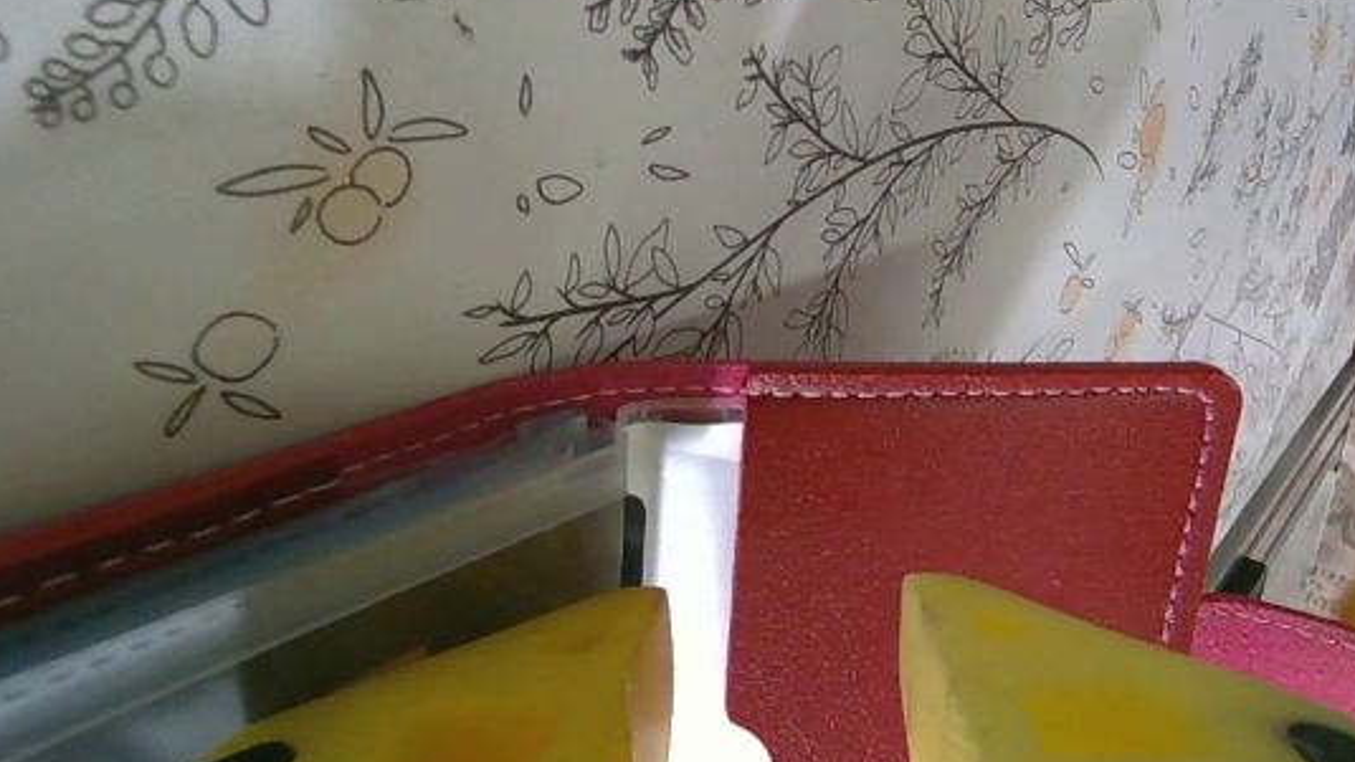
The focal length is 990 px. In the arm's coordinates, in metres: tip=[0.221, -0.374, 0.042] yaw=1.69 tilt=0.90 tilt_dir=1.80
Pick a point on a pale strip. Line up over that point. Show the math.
Pale strip: pixel (685, 522)
Spot straight below the gripper: (714, 589)
Offset right in the image ≈ 0.000 m
Offset up in the image ≈ 0.006 m
Image right, in the arm's axes = (cos(yaw), sin(yaw)) = (cos(1.69), sin(1.69)) = (-0.119, 0.993)
Image up, in the arm's axes = (-sin(yaw), cos(yaw)) = (-0.993, -0.119)
Move = offset right · image right + offset up · image up = 0.000 · (-0.119, 0.993) + 0.006 · (-0.993, -0.119) = (-0.006, -0.001) m
Target = tip + move = (0.221, -0.374) + (-0.006, -0.001) = (0.215, -0.375) m
Distance to move = √((-0.006)² + (-0.001)²) = 0.006 m
Lined up to begin with (within 0.02 m)? 0.006 < 0.02, so yes
